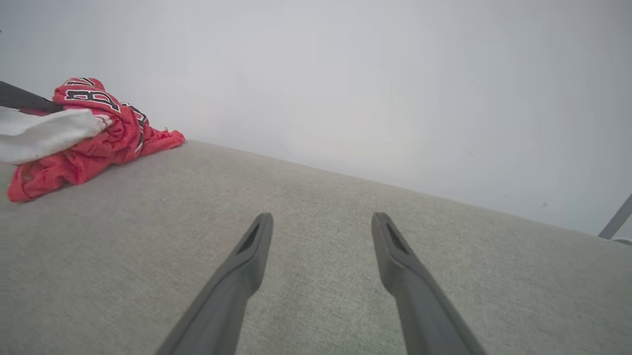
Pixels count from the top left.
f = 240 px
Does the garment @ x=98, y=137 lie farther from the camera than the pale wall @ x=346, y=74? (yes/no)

No.

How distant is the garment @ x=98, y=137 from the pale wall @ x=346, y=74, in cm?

38.5 centimetres.

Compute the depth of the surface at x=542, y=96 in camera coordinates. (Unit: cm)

34.5 centimetres.

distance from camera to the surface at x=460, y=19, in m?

0.339 metres.

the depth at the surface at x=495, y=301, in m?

0.172 metres.

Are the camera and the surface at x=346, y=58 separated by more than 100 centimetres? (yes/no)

No.

